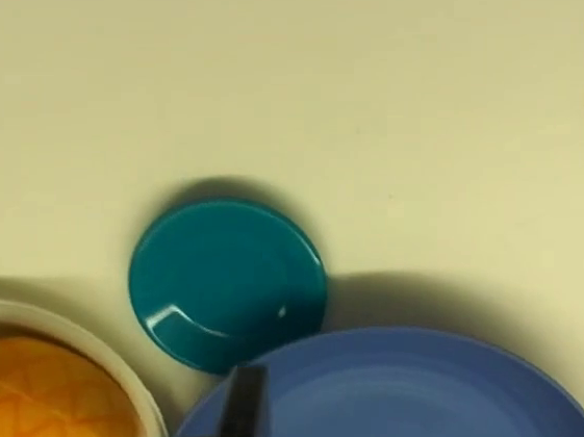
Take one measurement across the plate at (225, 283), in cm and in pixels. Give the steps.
True size ≈ 9.7 cm
Edge pixels: (137, 318), (310, 242)
Apparent size = √((310 - 137)² + (318 - 242)²) = 189 px
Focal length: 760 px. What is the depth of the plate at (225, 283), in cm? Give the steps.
Depth = focal length × true size / apparent size = 760 × 9.7 / 189 = 39.0 cm
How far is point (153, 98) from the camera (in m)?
0.36
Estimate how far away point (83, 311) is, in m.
0.40
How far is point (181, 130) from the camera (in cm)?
36.2
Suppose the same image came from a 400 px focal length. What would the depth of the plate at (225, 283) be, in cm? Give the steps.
Depth = focal length × true size / apparent size = 400 × 9.7 / 189 = 20.5 cm
